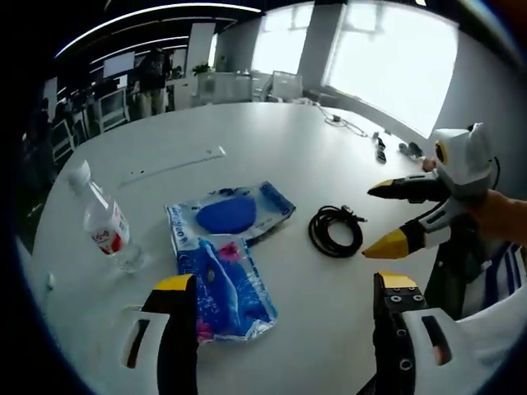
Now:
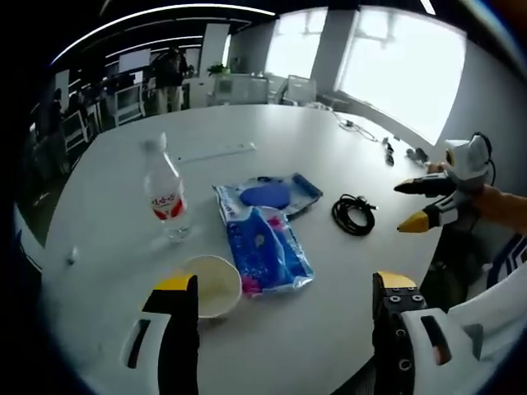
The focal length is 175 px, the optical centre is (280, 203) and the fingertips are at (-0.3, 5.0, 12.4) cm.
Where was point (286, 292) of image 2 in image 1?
[239, 343]
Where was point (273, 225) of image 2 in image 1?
[229, 254]
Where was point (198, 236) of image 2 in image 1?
[151, 266]
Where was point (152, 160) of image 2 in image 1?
[82, 193]
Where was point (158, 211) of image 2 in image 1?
[100, 247]
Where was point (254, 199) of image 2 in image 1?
[212, 219]
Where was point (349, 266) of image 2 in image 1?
[326, 300]
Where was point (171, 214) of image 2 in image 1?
[112, 249]
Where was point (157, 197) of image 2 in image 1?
[93, 233]
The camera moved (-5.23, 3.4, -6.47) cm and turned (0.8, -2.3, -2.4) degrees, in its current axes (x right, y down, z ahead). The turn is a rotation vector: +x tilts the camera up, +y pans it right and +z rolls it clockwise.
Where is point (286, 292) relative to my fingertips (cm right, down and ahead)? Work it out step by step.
Same point in image 1: (239, 343)
Lens distortion: too large to triangulate
Estimated depth ≈ 22.9 cm
Right of the camera ≈ 0.8 cm
Down from the camera ≈ 13.0 cm
Offset = (right, down, depth) - fingertips = (0.8, 13.0, 22.9) - (-0.3, 5.0, 12.4) = (1.1, 8.0, 10.5) cm
If I closed now, would that point be between the fingertips? no
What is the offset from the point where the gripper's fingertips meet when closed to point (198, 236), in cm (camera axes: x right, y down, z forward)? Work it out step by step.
Same point in image 1: (151, 266)
Lens distortion: too large to triangulate
Estimated depth ≈ 26.7 cm
Right of the camera ≈ -13.7 cm
Down from the camera ≈ 5.6 cm
Offset = (right, down, depth) - fingertips = (-13.7, 5.6, 26.7) - (-0.3, 5.0, 12.4) = (-13.4, 0.6, 14.3) cm
If I closed now, would that point be between the fingertips? no
